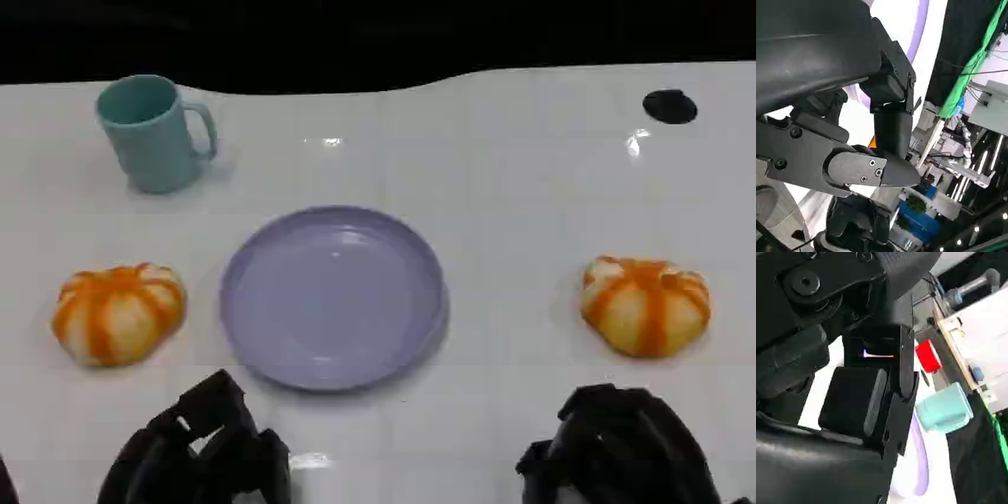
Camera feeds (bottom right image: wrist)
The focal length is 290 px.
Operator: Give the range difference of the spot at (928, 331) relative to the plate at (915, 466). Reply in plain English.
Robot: By about 1.73 m.
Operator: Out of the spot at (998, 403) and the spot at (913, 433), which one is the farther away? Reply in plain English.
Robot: Farther: the spot at (998, 403)
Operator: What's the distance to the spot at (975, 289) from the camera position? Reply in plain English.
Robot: It's 2.34 m away.
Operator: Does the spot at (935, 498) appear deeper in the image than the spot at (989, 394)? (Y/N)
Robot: N
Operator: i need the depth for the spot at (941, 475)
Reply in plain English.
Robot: Somewhere near 0.53 m.
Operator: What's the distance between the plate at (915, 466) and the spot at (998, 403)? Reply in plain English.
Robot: Just about 2.39 m.
